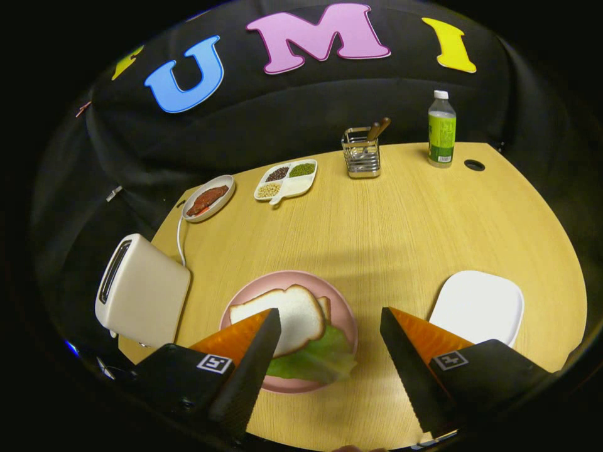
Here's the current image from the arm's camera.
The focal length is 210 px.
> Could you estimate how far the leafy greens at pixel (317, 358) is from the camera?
0.193 m
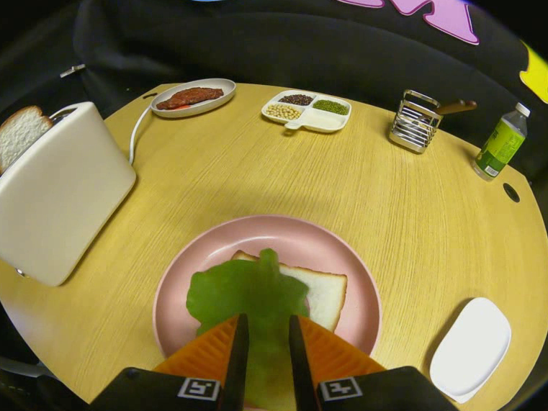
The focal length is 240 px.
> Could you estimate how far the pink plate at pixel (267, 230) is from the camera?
0.238 m
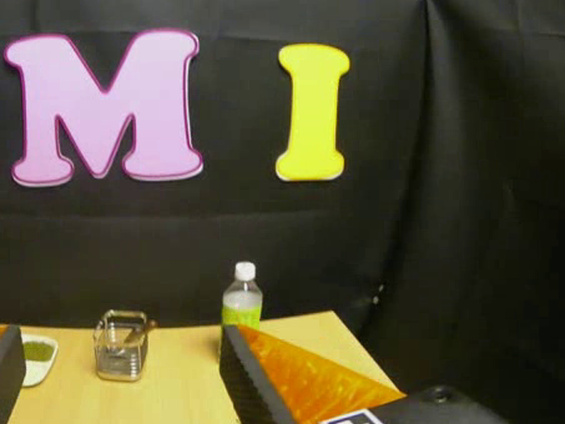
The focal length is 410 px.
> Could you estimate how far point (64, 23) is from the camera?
0.580 m
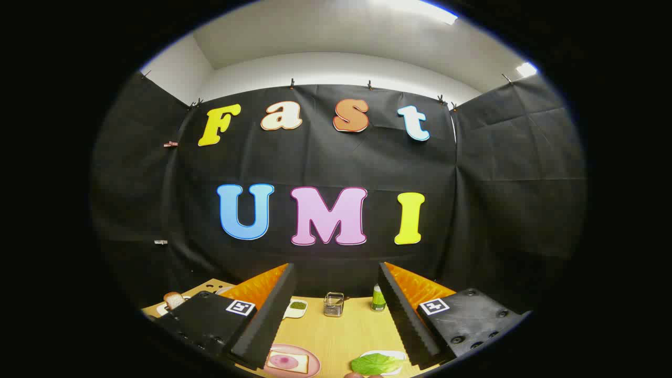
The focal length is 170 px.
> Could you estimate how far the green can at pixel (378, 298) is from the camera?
0.546 m
